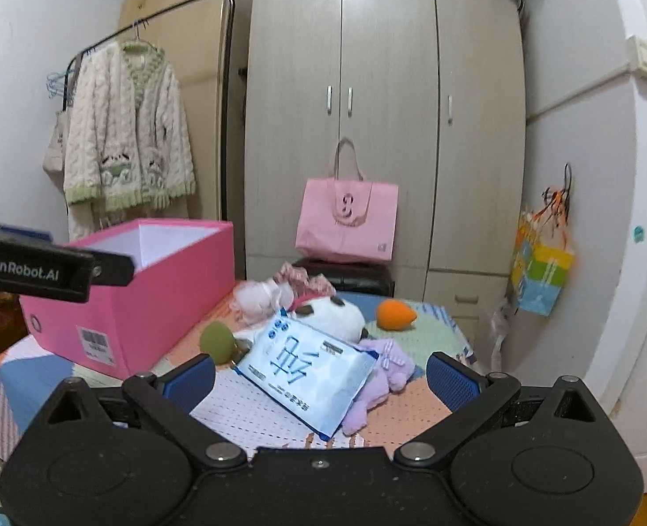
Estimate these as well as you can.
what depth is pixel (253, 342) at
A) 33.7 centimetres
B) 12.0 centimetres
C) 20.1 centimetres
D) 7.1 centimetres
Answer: A)
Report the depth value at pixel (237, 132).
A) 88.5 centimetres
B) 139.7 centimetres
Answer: B)
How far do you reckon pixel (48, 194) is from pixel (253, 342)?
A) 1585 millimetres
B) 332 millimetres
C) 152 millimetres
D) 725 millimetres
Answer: A)
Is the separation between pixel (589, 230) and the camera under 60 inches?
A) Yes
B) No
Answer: A)
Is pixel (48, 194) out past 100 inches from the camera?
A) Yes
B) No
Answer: B)
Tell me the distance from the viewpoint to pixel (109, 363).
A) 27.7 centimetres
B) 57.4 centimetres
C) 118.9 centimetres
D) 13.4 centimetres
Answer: A)
